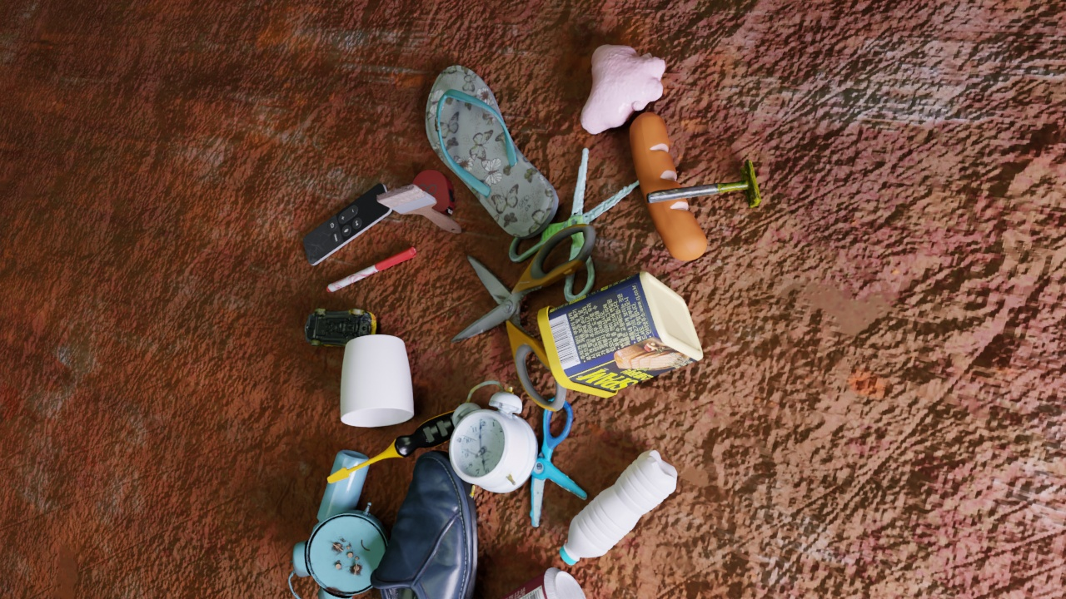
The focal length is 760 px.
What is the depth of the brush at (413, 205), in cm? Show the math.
Edge pixels: (376, 197), (460, 227)
Physical size across the line of sight ≈ 9.8 cm
Size in pixels = √((460 − 376)² + (227 − 197)²) = 89 px
Depth = focal length × physical size ÷ size in pixels = 760 × 9.8 ÷ 89 = 83.7 cm
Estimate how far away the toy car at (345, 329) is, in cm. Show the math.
Edge pixels: (304, 328), (377, 328)
Physical size across the line of sight ≈ 9.1 cm
Size in pixels = 377 − 304 = 73 px
Depth = focal length × physical size ÷ size in pixels = 760 × 9.1 ÷ 73 = 94.7 cm
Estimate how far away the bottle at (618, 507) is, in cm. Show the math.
Edge pixels: (563, 560), (667, 462)
Physical size across the line of sight ≈ 13.5 cm
Size in pixels = √((667 − 563)² + (560 − 462)²) = 143 px
Depth = focal length × physical size ÷ size in pixels = 760 × 13.5 ÷ 143 = 71.7 cm
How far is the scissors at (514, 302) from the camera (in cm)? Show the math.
Edge pixels: (585, 225), (549, 410)
Physical size across the line of sight ≈ 20.1 cm
Size in pixels = √((585 − 549)² + (410 − 225)²) = 188 px
Depth = focal length × physical size ÷ size in pixels = 760 × 20.1 ÷ 188 = 81.3 cm
